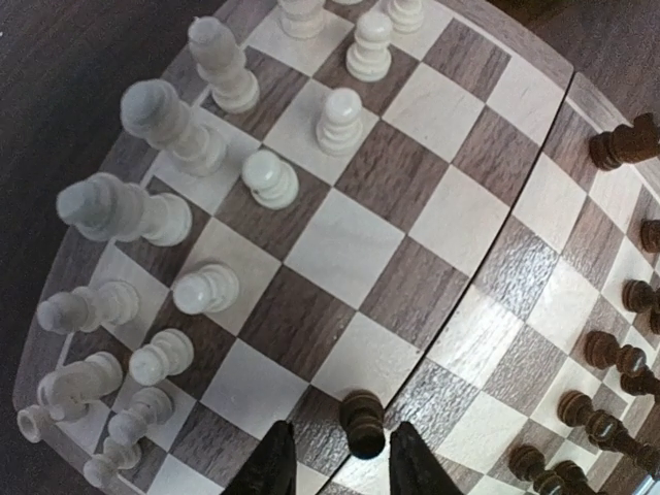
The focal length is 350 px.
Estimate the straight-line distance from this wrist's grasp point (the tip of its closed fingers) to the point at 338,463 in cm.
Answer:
3.3

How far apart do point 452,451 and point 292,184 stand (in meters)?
0.12

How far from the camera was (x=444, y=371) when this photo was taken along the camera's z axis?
117 mm

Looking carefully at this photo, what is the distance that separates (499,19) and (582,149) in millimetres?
67

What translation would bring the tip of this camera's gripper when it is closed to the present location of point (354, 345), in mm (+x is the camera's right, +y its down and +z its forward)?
(4, -23, 23)

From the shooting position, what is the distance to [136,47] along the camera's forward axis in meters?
0.14

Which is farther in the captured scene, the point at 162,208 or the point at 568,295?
the point at 568,295

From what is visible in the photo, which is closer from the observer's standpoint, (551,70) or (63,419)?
(63,419)

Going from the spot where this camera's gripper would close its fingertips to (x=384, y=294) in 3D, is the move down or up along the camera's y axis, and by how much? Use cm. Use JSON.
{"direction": "up", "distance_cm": 4.1}

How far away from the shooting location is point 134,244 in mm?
114

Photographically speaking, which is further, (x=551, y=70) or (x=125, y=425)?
(x=551, y=70)

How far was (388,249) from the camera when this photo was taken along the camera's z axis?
4.56 inches

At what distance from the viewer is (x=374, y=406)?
0.353ft

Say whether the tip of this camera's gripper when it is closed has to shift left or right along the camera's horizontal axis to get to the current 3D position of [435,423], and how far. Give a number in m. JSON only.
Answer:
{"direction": "right", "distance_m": 0.035}

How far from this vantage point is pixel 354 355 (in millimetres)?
116

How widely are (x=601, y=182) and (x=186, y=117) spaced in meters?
0.16

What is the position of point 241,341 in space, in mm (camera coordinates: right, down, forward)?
(-34, 29, 115)

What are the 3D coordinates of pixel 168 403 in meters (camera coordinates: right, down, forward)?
(-0.064, 0.055, 0.111)

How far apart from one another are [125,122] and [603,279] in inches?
7.02

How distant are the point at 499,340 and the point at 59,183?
0.21 meters

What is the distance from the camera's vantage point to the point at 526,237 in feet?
0.39

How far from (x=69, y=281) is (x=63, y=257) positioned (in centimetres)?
1.0

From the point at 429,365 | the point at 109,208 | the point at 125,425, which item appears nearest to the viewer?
the point at 109,208

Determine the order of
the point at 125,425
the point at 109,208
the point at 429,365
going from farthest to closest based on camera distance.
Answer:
the point at 429,365 → the point at 125,425 → the point at 109,208

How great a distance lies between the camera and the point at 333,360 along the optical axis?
0.379 feet

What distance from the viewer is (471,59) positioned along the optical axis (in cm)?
11.7

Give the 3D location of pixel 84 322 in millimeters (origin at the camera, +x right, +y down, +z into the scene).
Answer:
(-77, 20, 84)
